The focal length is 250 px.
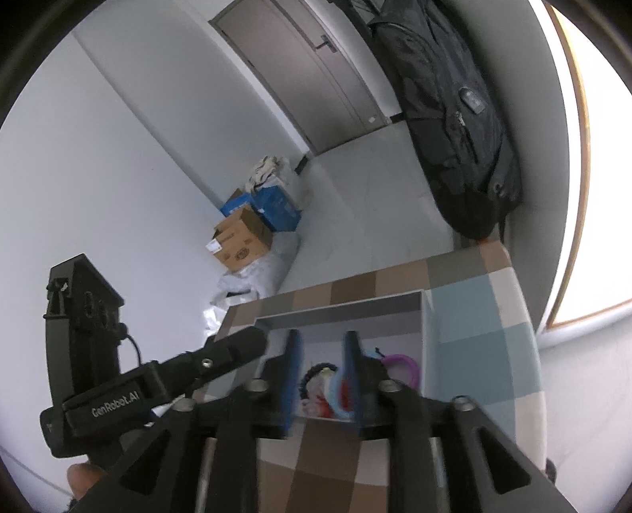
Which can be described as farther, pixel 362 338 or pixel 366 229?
pixel 366 229

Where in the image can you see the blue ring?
(336, 392)

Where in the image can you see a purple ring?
(402, 362)

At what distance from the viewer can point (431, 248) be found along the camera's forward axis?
0.815 metres

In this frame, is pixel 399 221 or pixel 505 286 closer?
pixel 505 286

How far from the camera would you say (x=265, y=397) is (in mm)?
70

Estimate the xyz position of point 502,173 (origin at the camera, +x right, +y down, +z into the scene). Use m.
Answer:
(0.268, -0.127, 0.266)

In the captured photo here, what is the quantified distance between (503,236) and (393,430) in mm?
586

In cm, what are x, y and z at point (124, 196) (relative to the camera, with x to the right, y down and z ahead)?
(-88.7, -29.6, 86.3)

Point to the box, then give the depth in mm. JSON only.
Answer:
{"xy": [344, 312], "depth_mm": 208}

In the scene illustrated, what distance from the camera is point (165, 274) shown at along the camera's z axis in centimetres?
99.4

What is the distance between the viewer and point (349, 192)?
1.462 m

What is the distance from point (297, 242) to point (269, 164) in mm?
516

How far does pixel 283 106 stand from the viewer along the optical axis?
210.8 cm

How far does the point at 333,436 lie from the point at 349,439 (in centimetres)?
1.6

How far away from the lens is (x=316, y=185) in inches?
72.17

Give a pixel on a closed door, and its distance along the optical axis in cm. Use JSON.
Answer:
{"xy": [316, 69], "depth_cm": 177.7}

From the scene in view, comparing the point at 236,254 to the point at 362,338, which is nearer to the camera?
the point at 362,338

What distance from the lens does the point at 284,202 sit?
4.729ft

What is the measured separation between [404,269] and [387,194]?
1050 mm

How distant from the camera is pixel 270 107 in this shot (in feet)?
6.887
